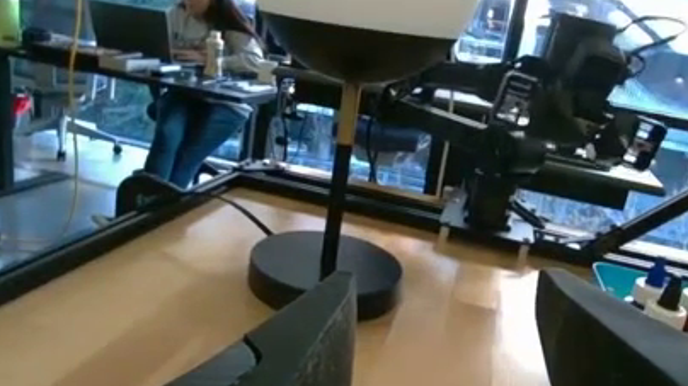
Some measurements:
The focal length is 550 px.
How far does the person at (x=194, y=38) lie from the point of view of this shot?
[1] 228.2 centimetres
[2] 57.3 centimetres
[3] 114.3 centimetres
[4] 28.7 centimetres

1

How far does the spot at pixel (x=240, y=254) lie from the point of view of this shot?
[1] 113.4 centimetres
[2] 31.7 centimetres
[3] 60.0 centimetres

3

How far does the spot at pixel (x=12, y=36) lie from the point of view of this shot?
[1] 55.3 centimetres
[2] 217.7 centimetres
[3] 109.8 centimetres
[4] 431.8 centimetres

2

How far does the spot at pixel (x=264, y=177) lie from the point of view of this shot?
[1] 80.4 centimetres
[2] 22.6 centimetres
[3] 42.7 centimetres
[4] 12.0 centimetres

1

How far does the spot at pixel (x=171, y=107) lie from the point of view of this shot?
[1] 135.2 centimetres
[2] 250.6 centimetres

2

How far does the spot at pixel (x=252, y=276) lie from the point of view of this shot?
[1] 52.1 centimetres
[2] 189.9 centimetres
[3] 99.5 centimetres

1

